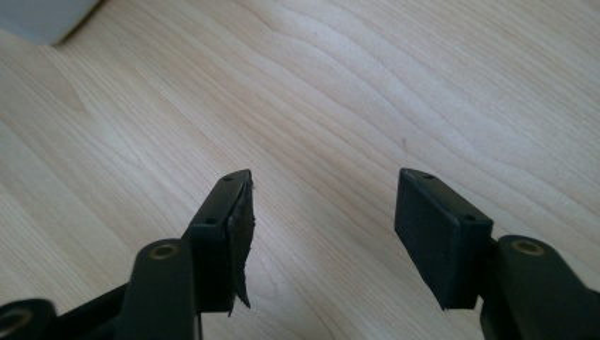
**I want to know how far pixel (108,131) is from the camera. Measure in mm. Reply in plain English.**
Seen from the camera, pixel (108,131) lies at a depth of 177 mm.

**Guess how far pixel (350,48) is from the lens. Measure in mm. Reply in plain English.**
The range from the camera to pixel (350,48) is 165 mm.

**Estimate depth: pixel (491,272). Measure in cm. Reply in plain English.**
The range from the camera to pixel (491,272) is 6.6 cm.

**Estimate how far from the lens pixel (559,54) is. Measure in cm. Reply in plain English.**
Pixel (559,54) has a depth from the camera of 15.3 cm.

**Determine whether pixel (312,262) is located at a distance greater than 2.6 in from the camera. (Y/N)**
Y.

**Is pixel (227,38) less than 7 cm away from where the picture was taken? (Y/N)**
N.

